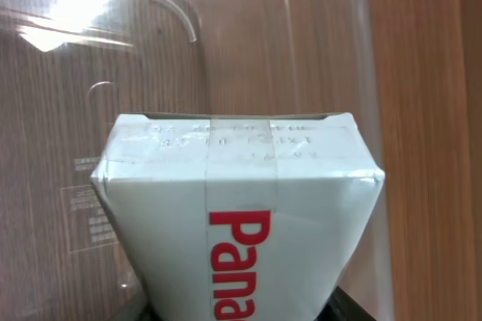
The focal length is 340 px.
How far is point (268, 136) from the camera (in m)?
0.067
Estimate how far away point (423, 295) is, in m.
0.333
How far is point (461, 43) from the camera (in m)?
0.365
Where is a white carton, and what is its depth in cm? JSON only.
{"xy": [237, 195], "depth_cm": 5.9}
